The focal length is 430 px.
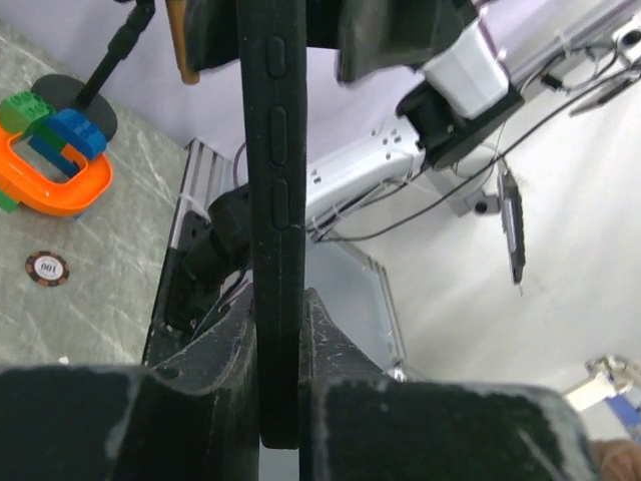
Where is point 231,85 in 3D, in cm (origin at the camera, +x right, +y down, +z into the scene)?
(-14.6, -25.4, 70.6)

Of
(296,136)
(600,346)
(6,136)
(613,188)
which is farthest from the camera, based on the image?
(600,346)

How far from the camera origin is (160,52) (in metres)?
0.647

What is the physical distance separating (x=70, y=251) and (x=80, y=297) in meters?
0.055

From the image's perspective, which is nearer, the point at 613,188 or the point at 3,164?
the point at 3,164

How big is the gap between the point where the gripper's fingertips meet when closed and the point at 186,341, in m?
0.390

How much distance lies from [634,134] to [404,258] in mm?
628

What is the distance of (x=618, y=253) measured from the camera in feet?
4.651

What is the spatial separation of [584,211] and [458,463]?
142.8cm

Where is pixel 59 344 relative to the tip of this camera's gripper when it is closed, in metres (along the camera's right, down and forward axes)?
(-0.229, 0.077, 0.237)

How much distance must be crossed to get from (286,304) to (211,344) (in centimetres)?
1.8

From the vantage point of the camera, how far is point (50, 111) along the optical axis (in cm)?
47.9

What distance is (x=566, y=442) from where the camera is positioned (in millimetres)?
32

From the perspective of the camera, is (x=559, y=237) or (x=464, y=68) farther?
(x=559, y=237)

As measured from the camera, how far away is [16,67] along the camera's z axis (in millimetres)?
532

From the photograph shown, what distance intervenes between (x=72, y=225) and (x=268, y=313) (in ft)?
1.511

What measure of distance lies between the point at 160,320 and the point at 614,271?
1550mm

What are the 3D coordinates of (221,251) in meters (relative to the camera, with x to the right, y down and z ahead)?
(-0.121, 0.013, 0.525)

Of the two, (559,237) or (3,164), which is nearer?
(3,164)

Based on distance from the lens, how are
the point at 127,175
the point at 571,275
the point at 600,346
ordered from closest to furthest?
the point at 127,175 < the point at 571,275 < the point at 600,346

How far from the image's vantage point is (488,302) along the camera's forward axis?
150.9 cm

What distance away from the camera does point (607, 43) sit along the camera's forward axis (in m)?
0.664

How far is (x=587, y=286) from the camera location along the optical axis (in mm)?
1539

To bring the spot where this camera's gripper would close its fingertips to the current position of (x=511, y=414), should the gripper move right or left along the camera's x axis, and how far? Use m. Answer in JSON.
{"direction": "right", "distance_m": 0.026}

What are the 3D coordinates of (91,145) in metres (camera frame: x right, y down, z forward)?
(-0.260, -0.107, 0.480)

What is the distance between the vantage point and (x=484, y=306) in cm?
152.6

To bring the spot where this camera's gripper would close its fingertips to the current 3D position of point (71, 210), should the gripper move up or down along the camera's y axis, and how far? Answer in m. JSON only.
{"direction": "up", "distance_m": 0.049}
